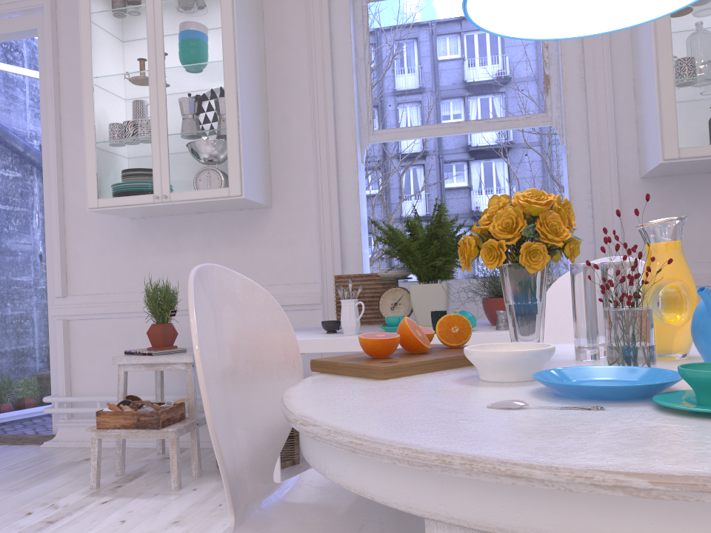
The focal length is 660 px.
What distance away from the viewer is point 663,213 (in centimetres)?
303

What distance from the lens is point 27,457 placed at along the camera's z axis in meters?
3.37

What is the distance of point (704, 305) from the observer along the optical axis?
1048 millimetres

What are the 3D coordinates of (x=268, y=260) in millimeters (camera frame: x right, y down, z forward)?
(-454, -33, 3425)

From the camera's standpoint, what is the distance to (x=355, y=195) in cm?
337

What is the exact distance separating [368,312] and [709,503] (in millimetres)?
2466

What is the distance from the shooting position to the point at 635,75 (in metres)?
3.05

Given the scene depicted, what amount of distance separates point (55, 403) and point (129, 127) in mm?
1586

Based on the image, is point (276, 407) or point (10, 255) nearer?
point (276, 407)

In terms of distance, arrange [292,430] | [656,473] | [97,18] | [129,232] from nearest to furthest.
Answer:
[656,473] → [292,430] → [97,18] → [129,232]

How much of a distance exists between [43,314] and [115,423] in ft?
7.36

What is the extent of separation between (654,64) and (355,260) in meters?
1.60

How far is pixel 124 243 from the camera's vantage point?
360 cm

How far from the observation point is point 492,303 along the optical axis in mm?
2480

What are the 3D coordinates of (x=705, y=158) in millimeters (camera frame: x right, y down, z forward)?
(1400, -434, 2644)

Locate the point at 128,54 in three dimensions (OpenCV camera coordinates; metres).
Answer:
(-1.10, -1.03, 3.18)

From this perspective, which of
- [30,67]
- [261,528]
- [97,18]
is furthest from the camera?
[30,67]

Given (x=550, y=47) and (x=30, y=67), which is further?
(x=30, y=67)

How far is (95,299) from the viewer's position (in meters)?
3.62

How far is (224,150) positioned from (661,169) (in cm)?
194

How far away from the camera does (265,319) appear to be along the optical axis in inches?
48.6

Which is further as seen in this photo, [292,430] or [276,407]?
[292,430]

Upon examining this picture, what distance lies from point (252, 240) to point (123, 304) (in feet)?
2.66
